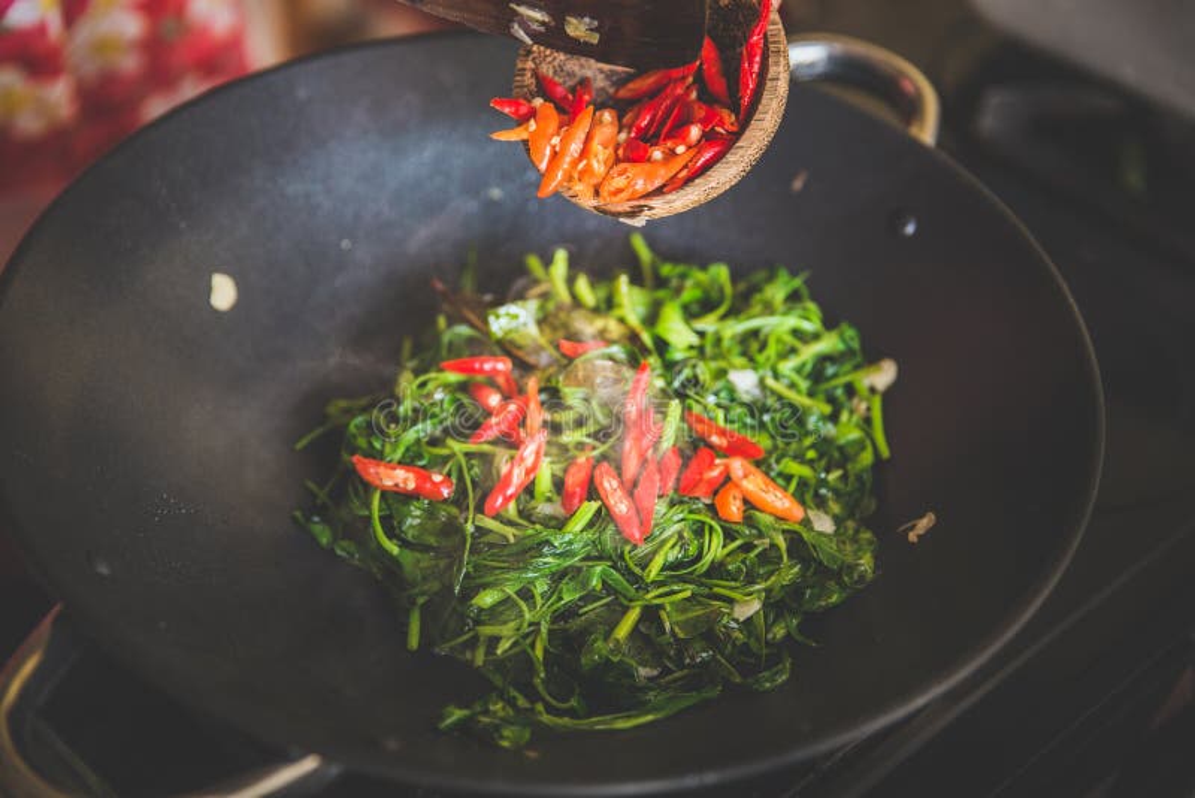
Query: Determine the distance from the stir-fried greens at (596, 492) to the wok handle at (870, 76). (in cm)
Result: 19.8 centimeters
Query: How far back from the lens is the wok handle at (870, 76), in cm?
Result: 53.3 centimeters
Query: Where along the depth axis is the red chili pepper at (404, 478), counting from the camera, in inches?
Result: 18.4 inches
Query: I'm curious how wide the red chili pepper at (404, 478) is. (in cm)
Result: 0.9 centimeters
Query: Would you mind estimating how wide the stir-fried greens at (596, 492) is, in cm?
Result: 19.6 centimeters
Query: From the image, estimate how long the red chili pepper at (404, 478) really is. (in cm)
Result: 3.5 centimeters
